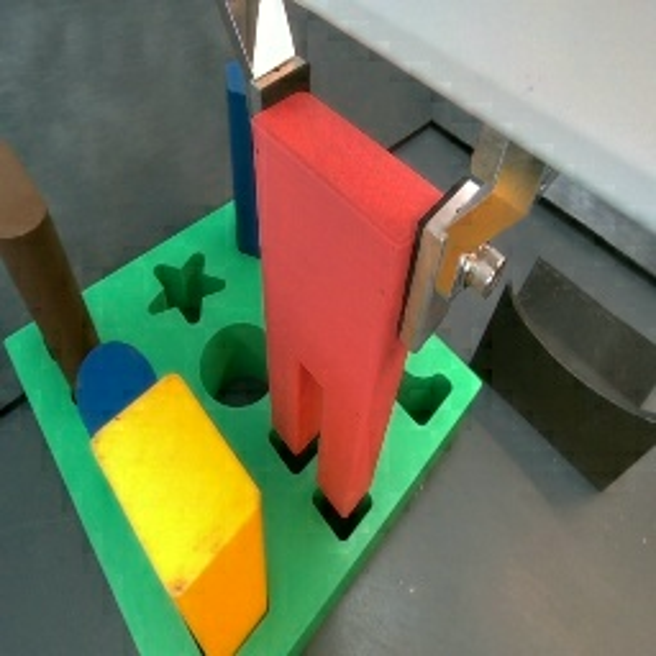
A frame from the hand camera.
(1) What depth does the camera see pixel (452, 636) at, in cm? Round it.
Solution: approximately 24 centimetres
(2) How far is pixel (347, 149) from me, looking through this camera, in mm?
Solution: approximately 125 millimetres
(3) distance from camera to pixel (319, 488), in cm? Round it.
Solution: approximately 23 centimetres
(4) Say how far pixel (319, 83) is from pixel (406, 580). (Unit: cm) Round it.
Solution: approximately 37 centimetres
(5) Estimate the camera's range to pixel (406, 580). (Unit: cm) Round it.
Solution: approximately 26 centimetres
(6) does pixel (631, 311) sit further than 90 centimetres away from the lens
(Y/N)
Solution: N
